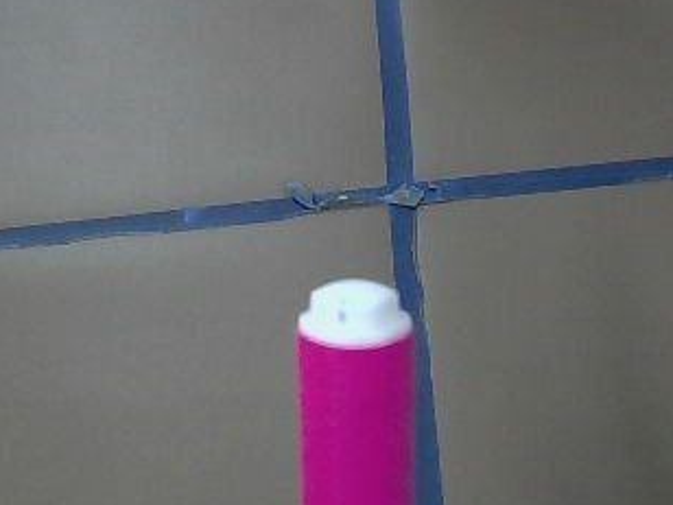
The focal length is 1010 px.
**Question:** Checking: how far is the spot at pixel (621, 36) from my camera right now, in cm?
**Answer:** 39.2

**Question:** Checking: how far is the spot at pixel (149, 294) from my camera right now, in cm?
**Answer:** 35.7

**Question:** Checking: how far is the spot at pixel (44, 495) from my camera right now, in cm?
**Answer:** 32.3

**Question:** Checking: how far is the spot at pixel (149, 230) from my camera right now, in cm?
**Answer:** 37.2

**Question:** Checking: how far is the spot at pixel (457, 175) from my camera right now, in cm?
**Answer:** 36.8

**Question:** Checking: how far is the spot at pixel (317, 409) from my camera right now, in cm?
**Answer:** 13.7

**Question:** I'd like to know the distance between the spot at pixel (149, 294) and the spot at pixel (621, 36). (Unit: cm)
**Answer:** 20.4

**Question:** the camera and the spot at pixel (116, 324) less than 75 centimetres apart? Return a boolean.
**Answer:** True

